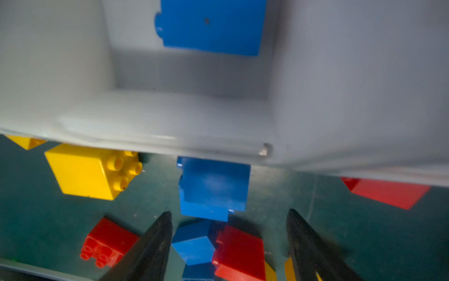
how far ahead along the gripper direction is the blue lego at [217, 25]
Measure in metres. 0.011 metres
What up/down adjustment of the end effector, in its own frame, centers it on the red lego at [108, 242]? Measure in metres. down: 0.072 metres
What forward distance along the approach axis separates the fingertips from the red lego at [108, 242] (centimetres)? 3.0 centimetres
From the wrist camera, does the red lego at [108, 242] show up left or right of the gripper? left
